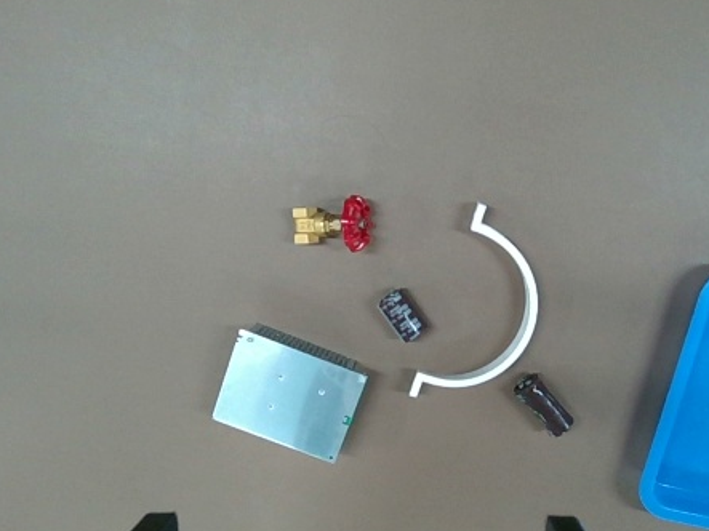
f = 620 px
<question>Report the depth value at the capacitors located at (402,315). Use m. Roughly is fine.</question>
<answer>0.59</answer>
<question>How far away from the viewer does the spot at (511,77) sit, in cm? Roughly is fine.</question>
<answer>58</answer>
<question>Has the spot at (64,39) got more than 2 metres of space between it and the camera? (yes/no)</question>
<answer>no</answer>
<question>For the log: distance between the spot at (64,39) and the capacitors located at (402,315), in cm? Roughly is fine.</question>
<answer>41</answer>
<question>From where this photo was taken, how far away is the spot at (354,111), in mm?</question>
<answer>597</answer>
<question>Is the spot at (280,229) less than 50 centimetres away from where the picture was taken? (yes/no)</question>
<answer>no</answer>
